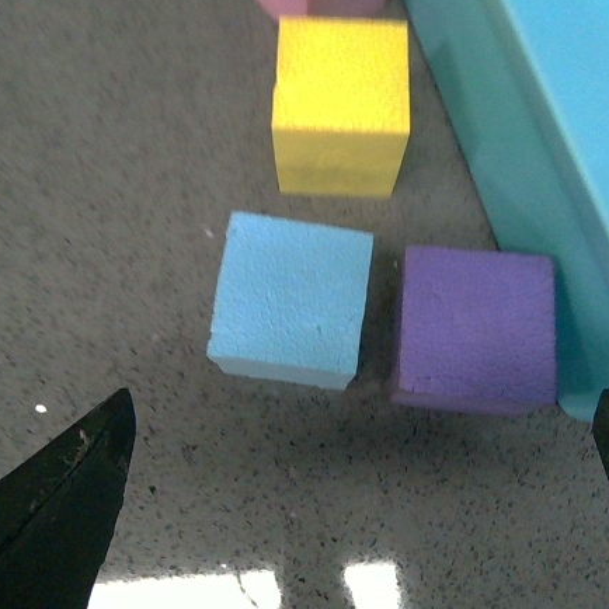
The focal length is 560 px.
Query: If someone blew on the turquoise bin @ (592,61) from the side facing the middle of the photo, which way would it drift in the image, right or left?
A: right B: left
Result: A
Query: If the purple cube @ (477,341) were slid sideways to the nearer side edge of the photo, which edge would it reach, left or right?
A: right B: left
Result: A
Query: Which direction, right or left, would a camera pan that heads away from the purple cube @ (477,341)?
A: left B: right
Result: A
